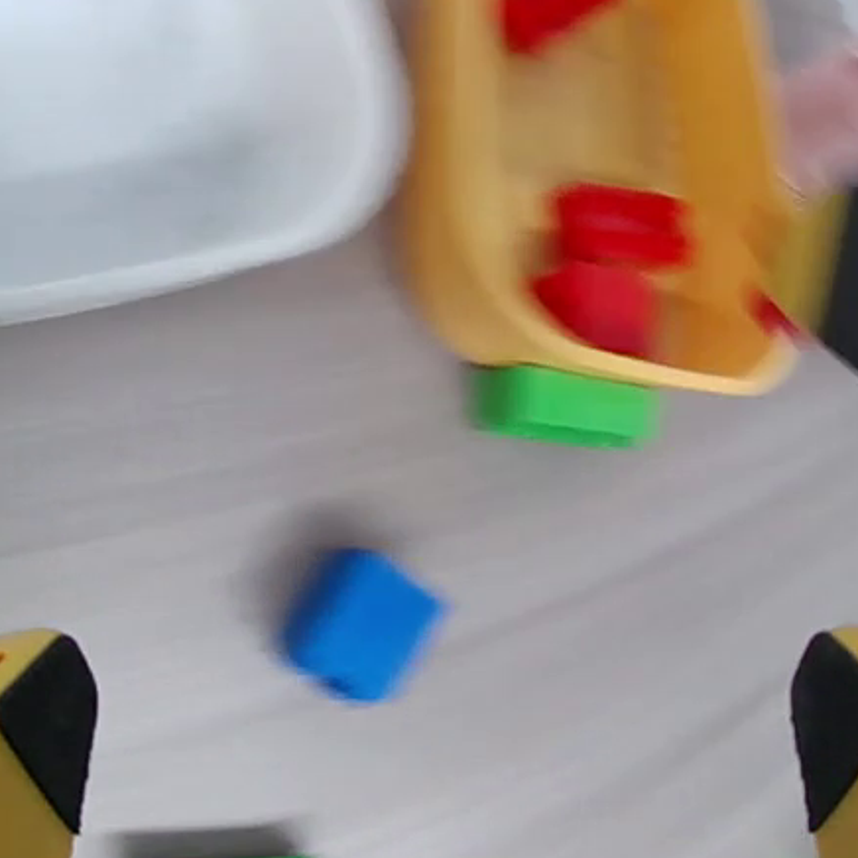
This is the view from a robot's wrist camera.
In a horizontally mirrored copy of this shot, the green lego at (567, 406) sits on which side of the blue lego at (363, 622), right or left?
left
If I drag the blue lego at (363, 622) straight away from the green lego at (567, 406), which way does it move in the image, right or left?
left
